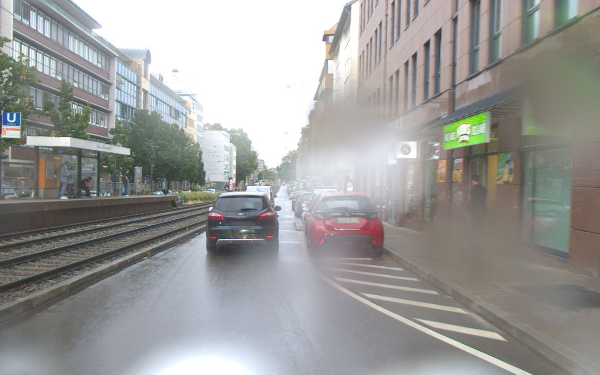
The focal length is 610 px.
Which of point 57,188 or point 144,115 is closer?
point 57,188

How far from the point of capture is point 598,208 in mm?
9377

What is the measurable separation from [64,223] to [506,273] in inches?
883

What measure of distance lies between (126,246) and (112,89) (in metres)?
59.1

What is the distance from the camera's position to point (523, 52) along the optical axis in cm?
1249

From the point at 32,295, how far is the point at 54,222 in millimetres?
18580

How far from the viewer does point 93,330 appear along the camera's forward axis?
6843 millimetres

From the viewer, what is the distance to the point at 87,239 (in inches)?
800

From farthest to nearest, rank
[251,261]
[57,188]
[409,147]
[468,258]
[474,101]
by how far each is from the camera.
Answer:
[57,188] > [409,147] > [474,101] > [251,261] > [468,258]

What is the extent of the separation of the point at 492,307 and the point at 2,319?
19.2 ft

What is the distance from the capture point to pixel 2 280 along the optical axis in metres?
11.4

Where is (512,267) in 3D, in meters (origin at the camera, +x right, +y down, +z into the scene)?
(3.84, 1.38, 11.03)

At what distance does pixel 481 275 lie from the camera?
33.2 feet

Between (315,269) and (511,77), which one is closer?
(315,269)

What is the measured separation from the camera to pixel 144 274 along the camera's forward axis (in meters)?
11.5

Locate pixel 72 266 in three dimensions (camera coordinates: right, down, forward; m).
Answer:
(-4.69, 1.56, 12.43)

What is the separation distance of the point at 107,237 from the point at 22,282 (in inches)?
395

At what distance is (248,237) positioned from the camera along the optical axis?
1394cm

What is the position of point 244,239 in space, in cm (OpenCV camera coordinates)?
(-126, 113, 1389)

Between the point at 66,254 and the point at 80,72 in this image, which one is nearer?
the point at 66,254

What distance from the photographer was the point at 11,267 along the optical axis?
12852mm

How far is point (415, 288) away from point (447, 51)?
10555 millimetres

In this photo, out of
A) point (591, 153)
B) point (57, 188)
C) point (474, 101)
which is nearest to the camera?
point (591, 153)
